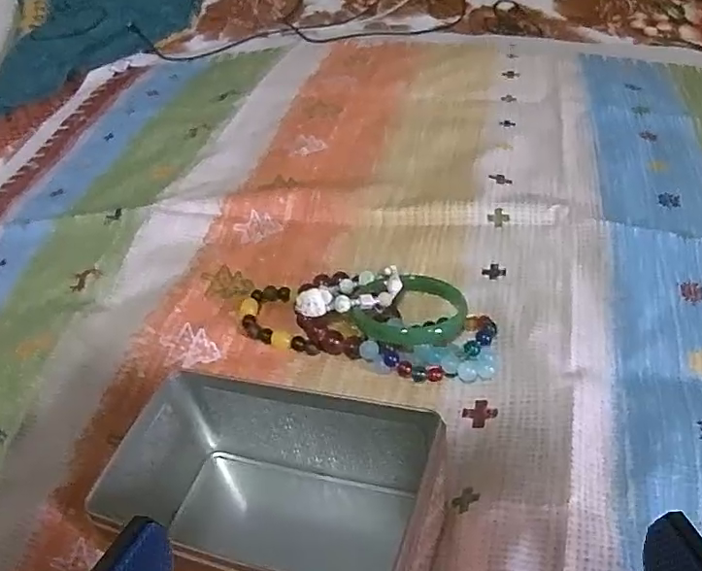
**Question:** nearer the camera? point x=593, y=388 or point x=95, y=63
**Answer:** point x=593, y=388

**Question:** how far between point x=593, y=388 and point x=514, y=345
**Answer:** 0.057 m

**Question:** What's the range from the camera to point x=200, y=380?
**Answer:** 0.287 m

